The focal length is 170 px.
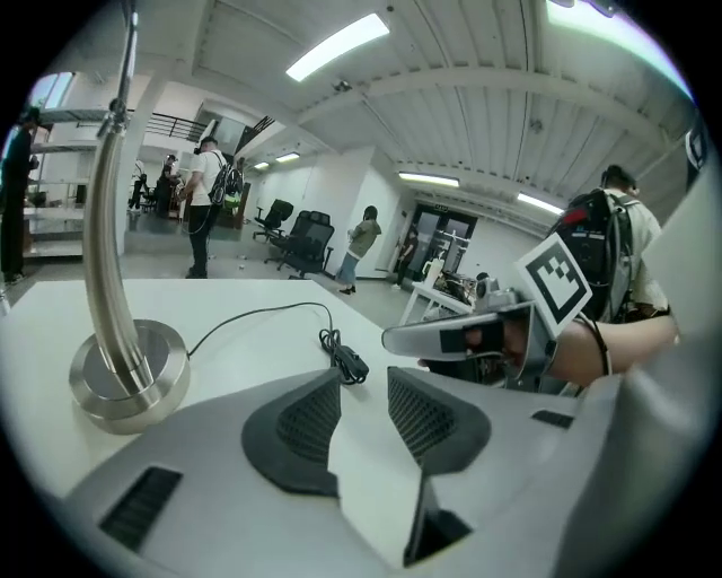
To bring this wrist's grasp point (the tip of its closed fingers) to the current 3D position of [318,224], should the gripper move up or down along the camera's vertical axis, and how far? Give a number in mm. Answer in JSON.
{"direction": "up", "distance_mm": 975}

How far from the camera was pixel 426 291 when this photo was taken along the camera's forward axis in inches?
54.45

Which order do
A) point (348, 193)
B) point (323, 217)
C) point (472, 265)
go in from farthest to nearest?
1. point (472, 265)
2. point (348, 193)
3. point (323, 217)

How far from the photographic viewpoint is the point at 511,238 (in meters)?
3.298

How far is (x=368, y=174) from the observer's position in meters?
2.853

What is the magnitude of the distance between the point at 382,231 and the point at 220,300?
398.7cm

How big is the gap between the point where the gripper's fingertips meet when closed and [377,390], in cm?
16.6

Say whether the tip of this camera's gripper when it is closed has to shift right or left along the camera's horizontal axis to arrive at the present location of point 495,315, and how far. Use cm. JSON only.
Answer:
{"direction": "right", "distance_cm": 10.0}

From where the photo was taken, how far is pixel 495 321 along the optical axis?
11.7 cm

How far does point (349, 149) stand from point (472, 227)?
3492 millimetres

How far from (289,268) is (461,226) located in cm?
428.3

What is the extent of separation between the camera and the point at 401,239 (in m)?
4.740

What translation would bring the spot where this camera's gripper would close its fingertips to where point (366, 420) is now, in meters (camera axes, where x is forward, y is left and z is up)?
(0.072, 0.004, -0.114)

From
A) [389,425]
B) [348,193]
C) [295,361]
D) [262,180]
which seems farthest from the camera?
[262,180]

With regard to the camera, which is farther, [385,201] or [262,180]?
[262,180]

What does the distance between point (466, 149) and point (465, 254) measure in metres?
2.691

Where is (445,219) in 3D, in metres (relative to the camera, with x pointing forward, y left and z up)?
(4.211, -2.245, 1.855)

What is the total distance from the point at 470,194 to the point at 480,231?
1.202 metres

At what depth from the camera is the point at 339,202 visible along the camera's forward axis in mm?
3167

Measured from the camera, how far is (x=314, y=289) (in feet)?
1.729

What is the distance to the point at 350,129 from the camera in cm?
234.4

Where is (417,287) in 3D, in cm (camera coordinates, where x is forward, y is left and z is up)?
(143.3, -47.8, 0.1)

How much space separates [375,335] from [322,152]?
4608mm

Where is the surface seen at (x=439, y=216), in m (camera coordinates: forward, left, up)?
(4.282, -2.118, 1.973)

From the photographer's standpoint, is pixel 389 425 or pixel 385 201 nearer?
pixel 389 425

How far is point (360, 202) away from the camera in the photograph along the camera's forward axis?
3.038m

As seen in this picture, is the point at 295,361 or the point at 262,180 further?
the point at 262,180
